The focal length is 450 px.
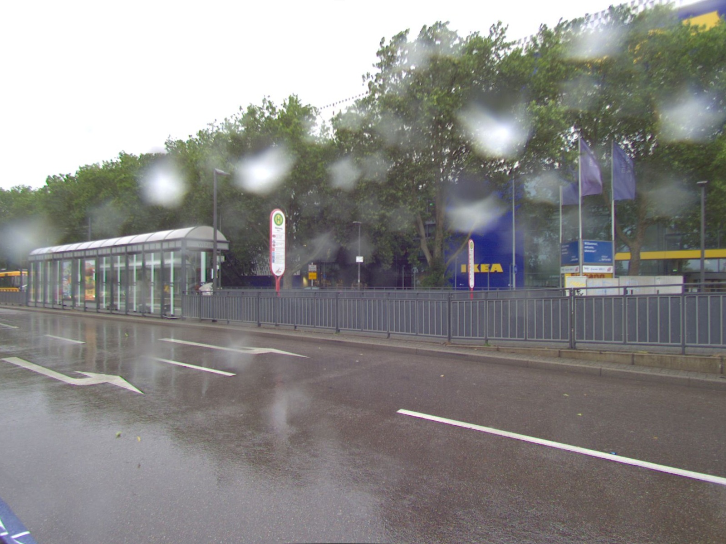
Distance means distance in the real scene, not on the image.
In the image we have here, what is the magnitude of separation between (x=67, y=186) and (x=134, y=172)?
904 cm

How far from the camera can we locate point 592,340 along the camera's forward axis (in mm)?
7183

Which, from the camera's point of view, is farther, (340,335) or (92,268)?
(92,268)

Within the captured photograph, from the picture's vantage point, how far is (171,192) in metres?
43.0

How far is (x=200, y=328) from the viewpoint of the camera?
12.8 m

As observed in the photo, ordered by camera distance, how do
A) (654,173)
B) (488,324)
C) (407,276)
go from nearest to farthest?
(488,324)
(654,173)
(407,276)

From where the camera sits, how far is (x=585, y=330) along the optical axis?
23.7 feet

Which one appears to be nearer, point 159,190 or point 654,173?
point 654,173

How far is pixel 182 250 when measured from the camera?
14.6 m

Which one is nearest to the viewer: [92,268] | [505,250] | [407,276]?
[92,268]

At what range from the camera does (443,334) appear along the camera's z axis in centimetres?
869

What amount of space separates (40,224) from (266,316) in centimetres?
6441

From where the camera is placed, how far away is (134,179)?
51375mm

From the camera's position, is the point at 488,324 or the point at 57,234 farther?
the point at 57,234

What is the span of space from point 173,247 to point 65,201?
60.8m

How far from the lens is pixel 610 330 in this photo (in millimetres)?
7004

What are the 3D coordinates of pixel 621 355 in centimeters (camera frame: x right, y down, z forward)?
(377, 119, 681)

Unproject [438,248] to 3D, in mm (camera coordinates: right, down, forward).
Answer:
(5960, -1798, 36437)

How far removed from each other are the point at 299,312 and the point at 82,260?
1824 centimetres

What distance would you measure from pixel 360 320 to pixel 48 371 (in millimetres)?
5830

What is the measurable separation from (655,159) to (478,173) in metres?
12.6

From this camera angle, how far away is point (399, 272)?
2701 inches

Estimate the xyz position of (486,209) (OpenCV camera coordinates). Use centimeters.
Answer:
(860, -427, 3198)
